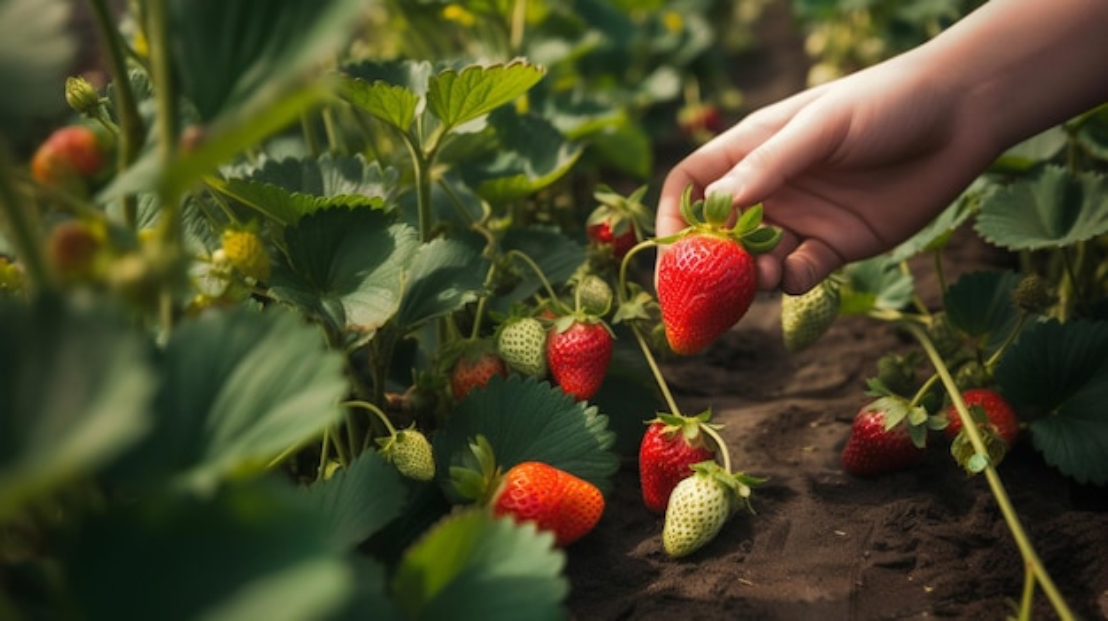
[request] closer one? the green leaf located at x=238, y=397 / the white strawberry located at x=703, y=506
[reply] The green leaf is nearer.
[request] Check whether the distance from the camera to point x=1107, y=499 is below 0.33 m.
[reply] No.
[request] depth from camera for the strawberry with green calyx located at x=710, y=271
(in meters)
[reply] Close to 0.566 m.
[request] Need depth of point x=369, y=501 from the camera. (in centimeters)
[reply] Looks like 51.8 cm.
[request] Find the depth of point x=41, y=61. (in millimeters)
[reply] 422 mm, roughly.
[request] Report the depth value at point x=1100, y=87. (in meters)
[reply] It's roughly 0.622 m from the lens.
